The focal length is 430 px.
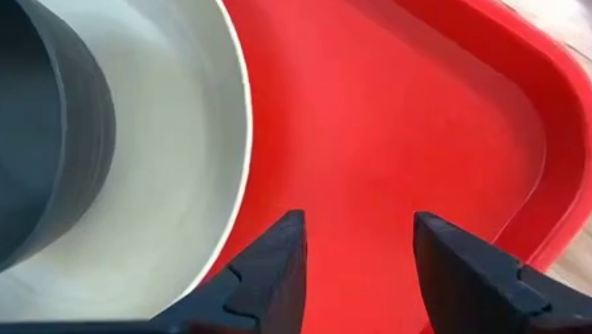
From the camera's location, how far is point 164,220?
263 millimetres

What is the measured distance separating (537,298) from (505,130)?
0.173 metres

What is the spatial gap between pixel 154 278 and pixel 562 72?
247mm

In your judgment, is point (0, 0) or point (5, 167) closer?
point (0, 0)

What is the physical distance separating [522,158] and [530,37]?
6.0cm

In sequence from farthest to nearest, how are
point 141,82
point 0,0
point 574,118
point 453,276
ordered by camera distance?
point 141,82, point 0,0, point 574,118, point 453,276

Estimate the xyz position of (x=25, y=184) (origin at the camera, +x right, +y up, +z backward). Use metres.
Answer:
(-0.158, -0.010, -0.263)

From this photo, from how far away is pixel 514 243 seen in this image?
20.5 centimetres

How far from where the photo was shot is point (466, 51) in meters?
0.216

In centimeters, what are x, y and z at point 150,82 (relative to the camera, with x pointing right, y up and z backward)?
(-8.5, 4.9, -25.7)

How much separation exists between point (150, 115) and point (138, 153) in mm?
23

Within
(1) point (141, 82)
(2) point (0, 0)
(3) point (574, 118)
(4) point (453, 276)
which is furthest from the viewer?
(1) point (141, 82)

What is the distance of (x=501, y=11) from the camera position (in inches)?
7.60

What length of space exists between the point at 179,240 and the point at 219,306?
8.16 inches

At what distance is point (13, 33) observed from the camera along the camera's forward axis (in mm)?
243

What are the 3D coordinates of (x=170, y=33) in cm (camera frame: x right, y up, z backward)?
(-7.2, 7.7, -25.1)

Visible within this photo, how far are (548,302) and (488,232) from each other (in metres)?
0.172

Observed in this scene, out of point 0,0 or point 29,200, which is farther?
point 29,200

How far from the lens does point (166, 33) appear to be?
25.2 cm

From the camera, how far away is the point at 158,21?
0.830 ft

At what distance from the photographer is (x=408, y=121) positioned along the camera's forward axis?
226mm

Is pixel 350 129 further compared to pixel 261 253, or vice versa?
pixel 350 129

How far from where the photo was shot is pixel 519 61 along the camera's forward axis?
20.0cm
